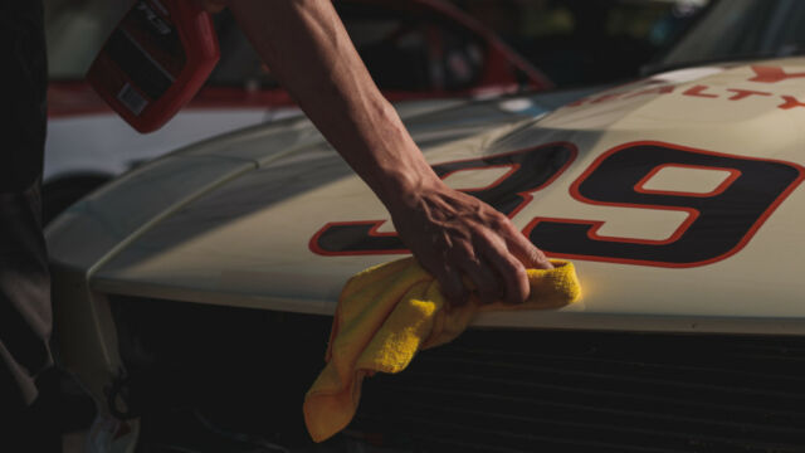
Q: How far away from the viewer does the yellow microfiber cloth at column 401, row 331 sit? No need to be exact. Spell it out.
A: forty-six inches
